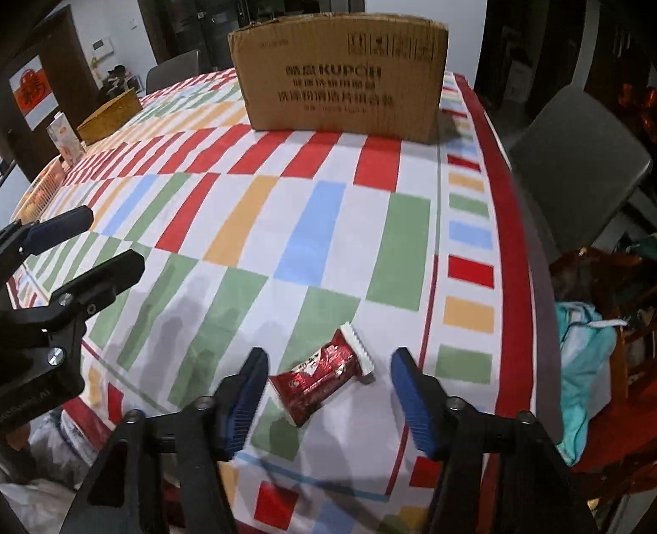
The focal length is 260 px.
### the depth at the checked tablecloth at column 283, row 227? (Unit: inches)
8.5 in

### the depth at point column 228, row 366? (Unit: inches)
6.1 in

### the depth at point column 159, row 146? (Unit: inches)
13.7 in

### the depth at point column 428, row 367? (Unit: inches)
5.8 in

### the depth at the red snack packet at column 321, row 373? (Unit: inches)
5.2 in

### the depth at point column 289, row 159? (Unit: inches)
10.5 in

